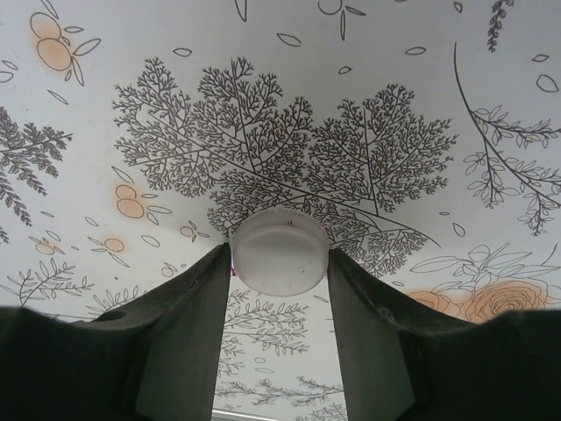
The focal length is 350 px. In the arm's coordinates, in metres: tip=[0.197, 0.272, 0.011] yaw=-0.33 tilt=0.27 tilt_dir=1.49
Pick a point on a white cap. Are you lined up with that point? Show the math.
White cap: at (280, 249)
Spot straight below the gripper: (278, 253)
Gap right in the picture ≈ 0.001 m
Gap up in the picture ≈ 0.011 m
Picture right, in the arm's axes = (cos(yaw), sin(yaw)) = (cos(-0.33), sin(-0.33)) = (0.946, -0.324)
Picture up, in the arm's axes = (-sin(yaw), cos(yaw)) = (0.324, 0.946)
Move = gap right · picture right + gap up · picture up = 0.001 · (0.946, -0.324) + 0.011 · (0.324, 0.946) = (0.005, 0.010) m
Goal = tip + move = (0.197, 0.272) + (0.005, 0.010) = (0.202, 0.282) m
Length of the move = √(0.005² + 0.010²) = 0.011 m
Lined up (within 0.02 m)? 0.011 < 0.02, so yes
